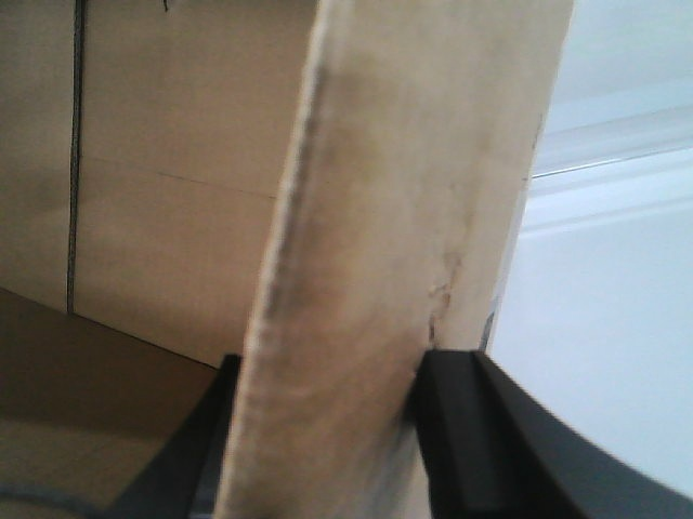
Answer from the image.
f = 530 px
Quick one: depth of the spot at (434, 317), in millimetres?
113 mm, roughly.

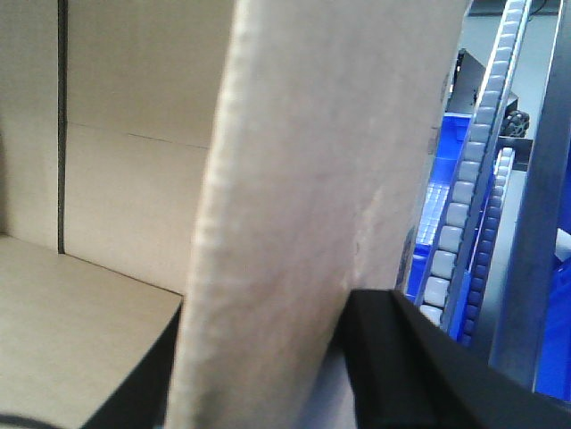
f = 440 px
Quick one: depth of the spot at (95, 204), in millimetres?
383 mm, roughly.

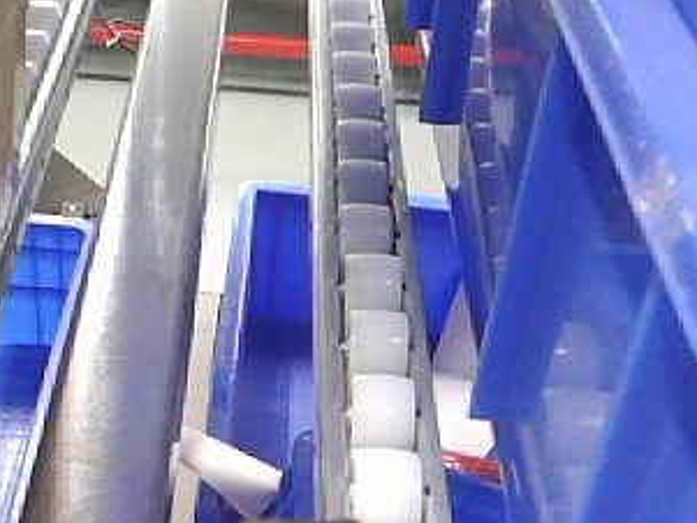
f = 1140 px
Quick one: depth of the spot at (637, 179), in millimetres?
206 mm, roughly.

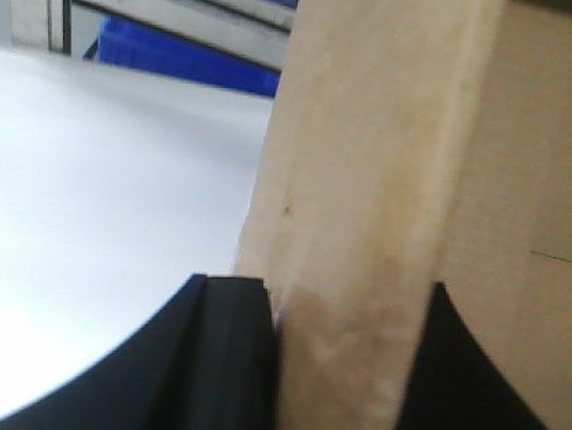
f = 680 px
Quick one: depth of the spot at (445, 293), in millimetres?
105 mm, roughly.

